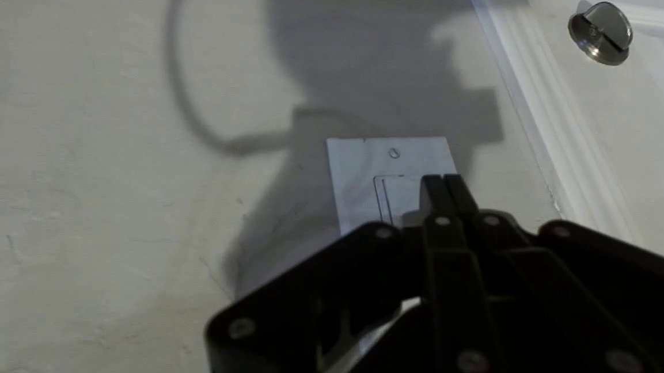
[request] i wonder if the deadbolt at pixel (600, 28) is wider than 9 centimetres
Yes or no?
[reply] no
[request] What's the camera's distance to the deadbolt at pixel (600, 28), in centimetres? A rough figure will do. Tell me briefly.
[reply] The deadbolt at pixel (600, 28) sits 39 centimetres from the camera.
